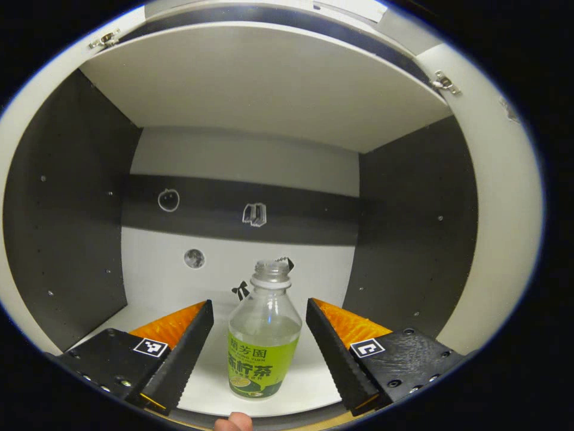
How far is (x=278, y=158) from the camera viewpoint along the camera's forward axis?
1.129 feet

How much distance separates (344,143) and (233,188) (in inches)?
9.75

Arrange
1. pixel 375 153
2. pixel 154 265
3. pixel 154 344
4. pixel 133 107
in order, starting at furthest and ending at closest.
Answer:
1. pixel 375 153
2. pixel 154 265
3. pixel 133 107
4. pixel 154 344

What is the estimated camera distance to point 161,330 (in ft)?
0.251

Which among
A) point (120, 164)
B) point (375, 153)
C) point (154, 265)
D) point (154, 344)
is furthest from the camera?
point (375, 153)

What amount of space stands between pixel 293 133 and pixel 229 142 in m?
0.123

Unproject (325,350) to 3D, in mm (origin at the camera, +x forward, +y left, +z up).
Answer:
(91, -28, -95)

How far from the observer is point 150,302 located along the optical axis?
28.1cm

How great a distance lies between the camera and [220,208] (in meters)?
0.318

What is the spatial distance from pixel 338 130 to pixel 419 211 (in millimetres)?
207

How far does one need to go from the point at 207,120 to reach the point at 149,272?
1.127ft

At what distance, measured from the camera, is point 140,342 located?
5.3 cm

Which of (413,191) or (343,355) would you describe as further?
(413,191)

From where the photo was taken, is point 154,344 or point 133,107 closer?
point 154,344

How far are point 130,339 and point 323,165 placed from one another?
398mm

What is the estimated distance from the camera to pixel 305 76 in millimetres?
174

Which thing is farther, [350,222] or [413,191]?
[350,222]

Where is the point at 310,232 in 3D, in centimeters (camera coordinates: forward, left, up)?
(36.4, -4.5, -3.7)

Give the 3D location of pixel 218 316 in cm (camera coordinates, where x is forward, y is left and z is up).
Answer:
(32.2, 13.3, -23.5)

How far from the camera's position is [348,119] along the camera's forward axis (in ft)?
0.867

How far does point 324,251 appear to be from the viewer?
1.228 feet

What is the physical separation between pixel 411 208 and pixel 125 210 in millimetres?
498

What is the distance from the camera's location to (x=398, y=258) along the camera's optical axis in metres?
0.267
